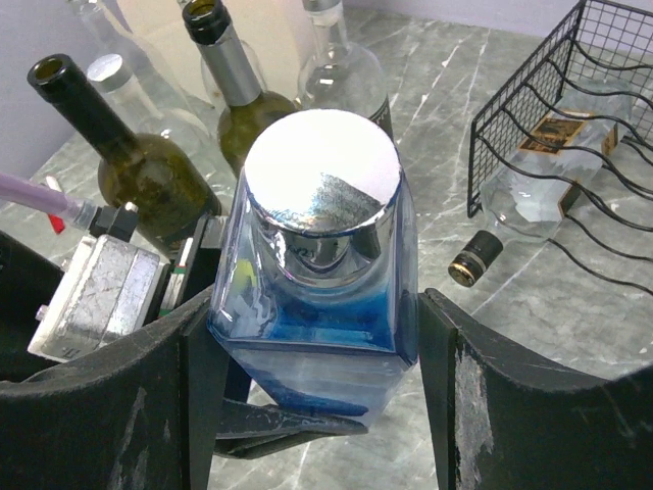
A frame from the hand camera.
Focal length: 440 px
viewer distance to the spot at (371, 92) (m): 0.441
the spot at (608, 241) to the spot at (96, 458) depth separation (m): 0.374
sensor-to-spot at (366, 281) distance (m): 0.115
sensor-to-spot at (42, 70) distance (m): 0.284
depth reading for the spot at (573, 90) (m): 0.441
